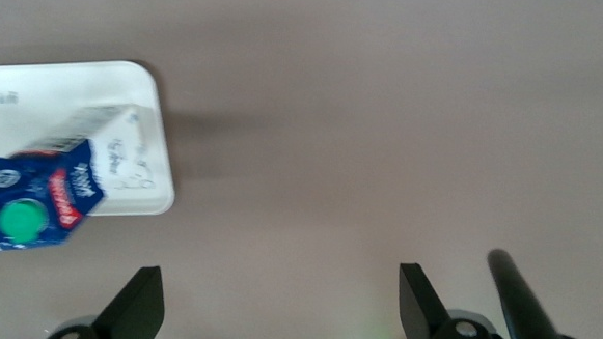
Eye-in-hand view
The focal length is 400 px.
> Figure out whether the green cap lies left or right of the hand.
Aligning the TCP with the green cap requires a shift to the left.
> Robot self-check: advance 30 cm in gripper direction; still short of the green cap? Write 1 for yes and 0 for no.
0
